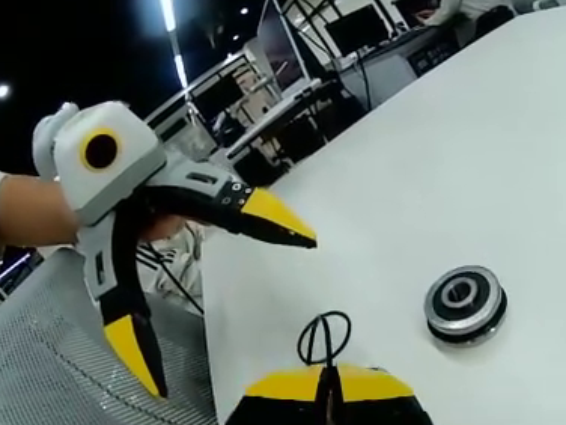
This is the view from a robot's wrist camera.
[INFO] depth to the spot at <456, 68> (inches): 22.0
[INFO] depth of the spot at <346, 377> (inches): 3.6
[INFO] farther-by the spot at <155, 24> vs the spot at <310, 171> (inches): 103.7
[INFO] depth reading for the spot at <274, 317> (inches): 10.3
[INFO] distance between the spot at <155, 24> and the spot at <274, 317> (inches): 160.8
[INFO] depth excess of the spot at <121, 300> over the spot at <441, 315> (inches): 0.9
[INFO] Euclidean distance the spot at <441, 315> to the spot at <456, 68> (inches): 24.7
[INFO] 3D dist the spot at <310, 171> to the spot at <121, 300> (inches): 17.3
